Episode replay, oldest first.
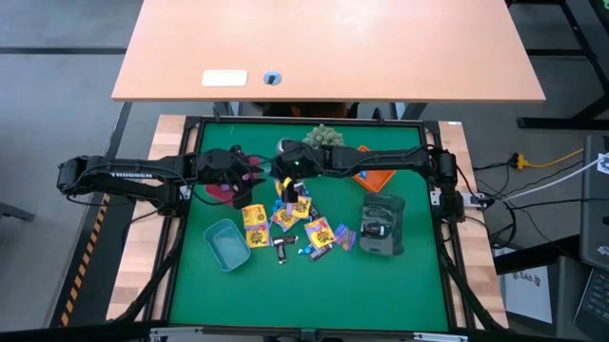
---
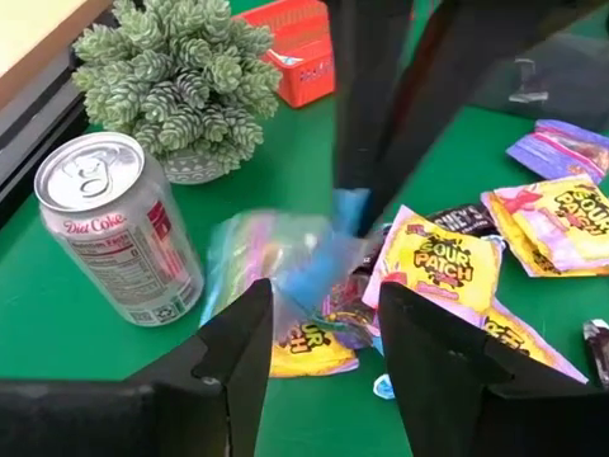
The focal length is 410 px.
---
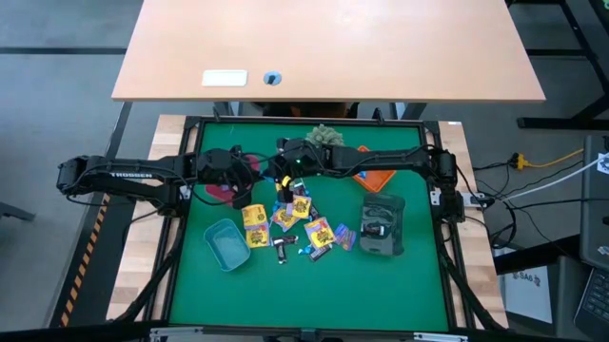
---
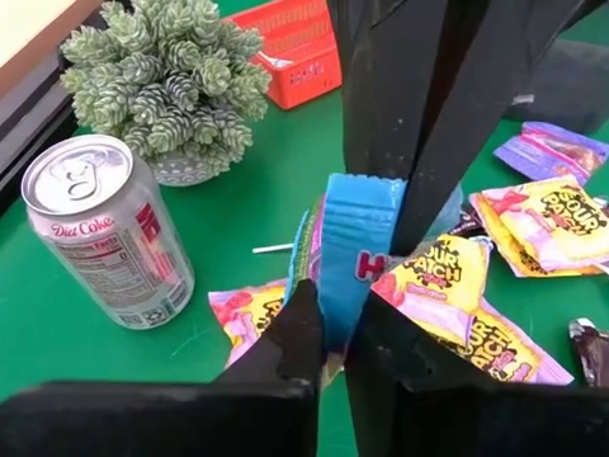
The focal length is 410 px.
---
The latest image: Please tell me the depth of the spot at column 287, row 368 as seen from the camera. 6.2 cm
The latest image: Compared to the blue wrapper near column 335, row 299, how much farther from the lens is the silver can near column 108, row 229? 10.6 cm
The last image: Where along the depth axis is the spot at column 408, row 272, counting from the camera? 26.6 cm
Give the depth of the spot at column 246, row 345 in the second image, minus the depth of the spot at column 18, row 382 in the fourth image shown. -18.2 cm
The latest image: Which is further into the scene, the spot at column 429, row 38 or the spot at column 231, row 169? the spot at column 231, row 169
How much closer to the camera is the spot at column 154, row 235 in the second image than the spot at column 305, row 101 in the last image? 20.7 cm
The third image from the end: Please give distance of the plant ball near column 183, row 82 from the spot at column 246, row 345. 22.8 cm
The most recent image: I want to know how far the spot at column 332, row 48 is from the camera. 38.3 cm
